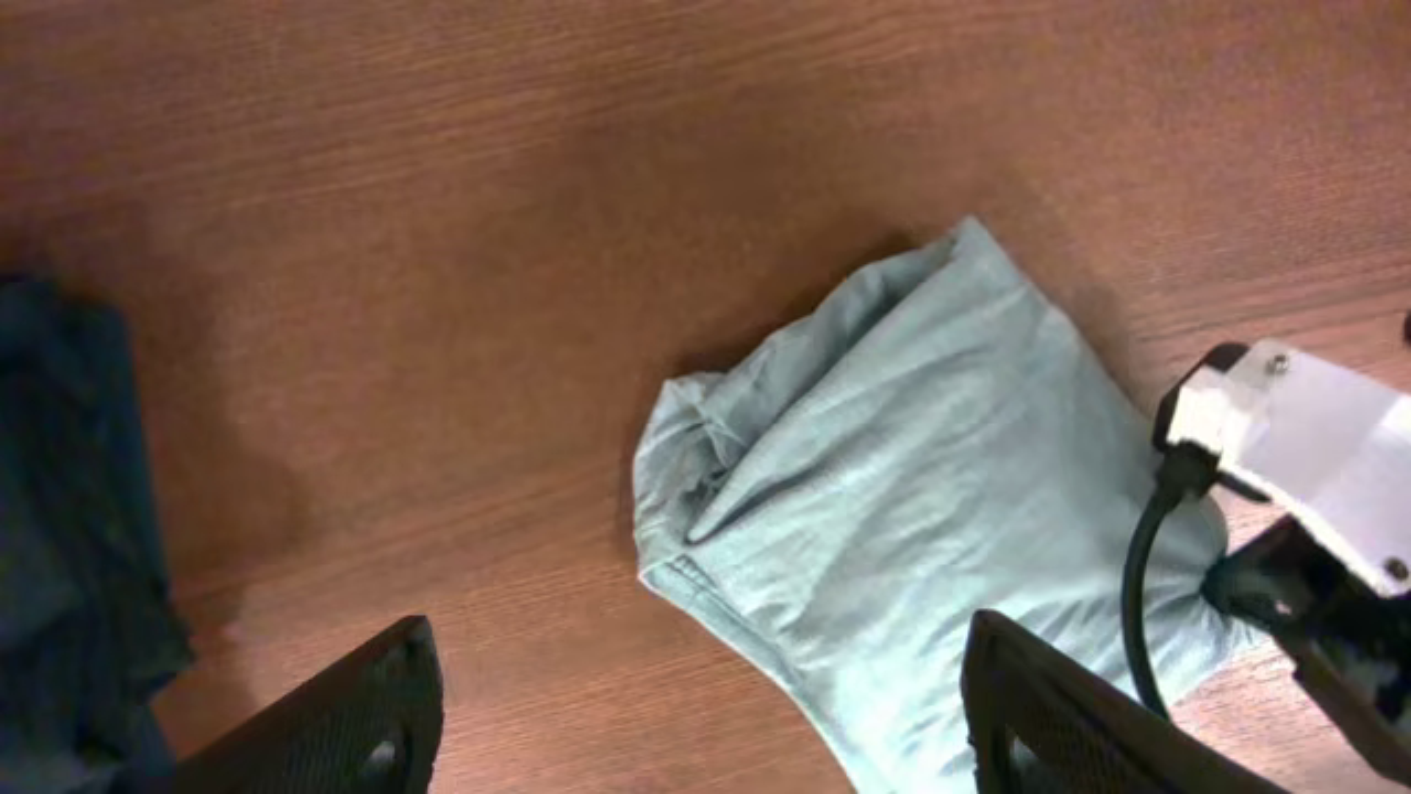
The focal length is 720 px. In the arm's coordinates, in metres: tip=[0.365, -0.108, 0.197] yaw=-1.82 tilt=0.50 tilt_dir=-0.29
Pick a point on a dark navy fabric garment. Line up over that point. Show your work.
Dark navy fabric garment: at (95, 649)
Going straight down, the gripper lands at: (694, 504)
Gap right in the image ≈ -0.204 m
Gap up in the image ≈ -0.047 m
Image right, in the arm's axes = (cos(yaw), sin(yaw)) = (cos(-1.82), sin(-1.82)) = (-0.247, -0.969)
Image up, in the arm's axes = (-sin(yaw), cos(yaw)) = (0.969, -0.247)
Move = gap right · image right + gap up · image up = -0.204 · (-0.247, -0.969) + (-0.047) · (0.969, -0.247) = (0.005, 0.209) m
Goal = tip + move = (0.365, -0.108) + (0.005, 0.209) = (0.370, 0.101) m
Distance to move = √(0.005² + 0.209²) = 0.209 m
Lined up to begin with (within 0.02 m)? 0.209 ≥ 0.02, so no
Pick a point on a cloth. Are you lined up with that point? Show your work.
Cloth: at (894, 481)
Going straight down, the gripper lands at: (694, 504)
Gap right in the image ≈ 0.080 m
Gap up in the image ≈ 0.009 m
Image right, in the arm's axes = (cos(yaw), sin(yaw)) = (cos(-1.82), sin(-1.82)) = (-0.247, -0.969)
Image up, in the arm's axes = (-sin(yaw), cos(yaw)) = (0.969, -0.247)
Move = gap right · image right + gap up · image up = 0.080 · (-0.247, -0.969) + 0.009 · (0.969, -0.247) = (-0.011, -0.080) m
Goal = tip + move = (0.365, -0.108) + (-0.011, -0.080) = (0.354, -0.188) m
Distance to move = √((-0.011)² + (-0.080)²) = 0.081 m
Lined up (within 0.02 m)? 0.081 ≥ 0.02, so no
